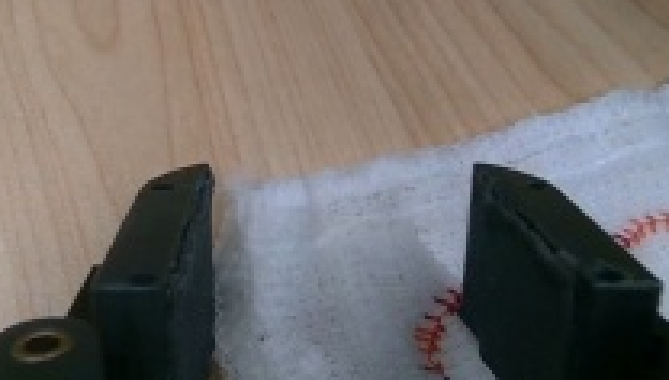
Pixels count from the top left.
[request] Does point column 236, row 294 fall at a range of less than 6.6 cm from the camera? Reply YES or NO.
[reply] NO
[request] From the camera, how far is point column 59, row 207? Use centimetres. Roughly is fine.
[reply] 11
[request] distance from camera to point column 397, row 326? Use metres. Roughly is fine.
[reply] 0.11
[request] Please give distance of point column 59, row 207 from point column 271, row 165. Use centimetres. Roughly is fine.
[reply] 4
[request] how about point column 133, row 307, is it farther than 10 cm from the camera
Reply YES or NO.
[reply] NO
